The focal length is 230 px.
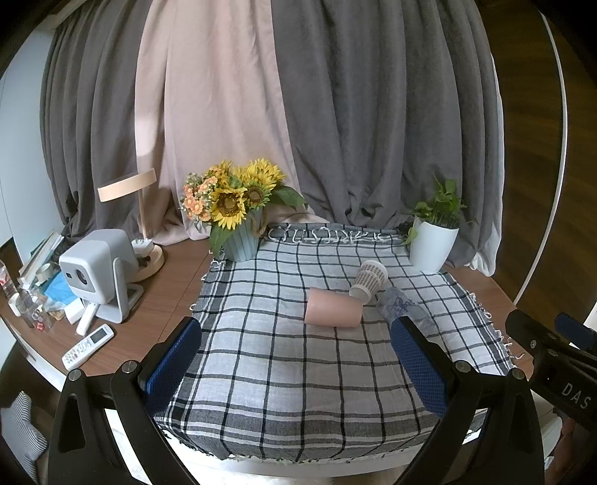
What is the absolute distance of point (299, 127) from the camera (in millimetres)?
609

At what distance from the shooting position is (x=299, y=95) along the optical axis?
21.35 inches

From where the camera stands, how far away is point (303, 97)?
1.768ft

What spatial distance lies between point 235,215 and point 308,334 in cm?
29.8

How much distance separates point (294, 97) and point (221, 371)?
70.1cm

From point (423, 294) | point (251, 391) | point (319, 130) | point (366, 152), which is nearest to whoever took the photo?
point (251, 391)

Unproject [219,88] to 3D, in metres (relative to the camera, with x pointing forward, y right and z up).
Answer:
(0.507, -0.219, 0.473)

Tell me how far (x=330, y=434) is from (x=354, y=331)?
8.59 inches

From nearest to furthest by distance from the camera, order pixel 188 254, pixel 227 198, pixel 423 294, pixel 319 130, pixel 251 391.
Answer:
pixel 251 391 → pixel 227 198 → pixel 423 294 → pixel 319 130 → pixel 188 254

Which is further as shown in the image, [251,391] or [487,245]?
[487,245]

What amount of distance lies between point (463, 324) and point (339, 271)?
14.28 inches

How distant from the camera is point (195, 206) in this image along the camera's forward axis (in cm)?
46.3

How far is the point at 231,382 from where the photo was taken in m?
0.33

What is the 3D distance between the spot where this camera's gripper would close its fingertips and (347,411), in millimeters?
273

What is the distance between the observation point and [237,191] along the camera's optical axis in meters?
0.47

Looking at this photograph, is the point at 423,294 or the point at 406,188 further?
the point at 406,188

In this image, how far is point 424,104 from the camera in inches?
19.52

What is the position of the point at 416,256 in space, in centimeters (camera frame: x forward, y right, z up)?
(61.4, 35.9, -1.1)

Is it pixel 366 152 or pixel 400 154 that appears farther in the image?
pixel 366 152

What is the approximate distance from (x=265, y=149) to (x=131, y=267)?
1.596 feet

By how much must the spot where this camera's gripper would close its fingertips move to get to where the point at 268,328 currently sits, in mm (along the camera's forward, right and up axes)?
(310, -54, -117)

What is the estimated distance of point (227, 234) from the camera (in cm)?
50.4

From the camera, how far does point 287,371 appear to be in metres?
0.36

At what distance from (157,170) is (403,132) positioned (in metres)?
0.80

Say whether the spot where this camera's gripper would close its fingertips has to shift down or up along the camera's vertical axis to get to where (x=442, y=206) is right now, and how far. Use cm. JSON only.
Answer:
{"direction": "up", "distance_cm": 15.8}

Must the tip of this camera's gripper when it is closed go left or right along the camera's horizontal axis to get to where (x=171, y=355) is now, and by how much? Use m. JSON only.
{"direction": "left", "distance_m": 0.049}

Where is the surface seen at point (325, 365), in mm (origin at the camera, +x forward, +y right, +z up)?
(366, 53, -197)
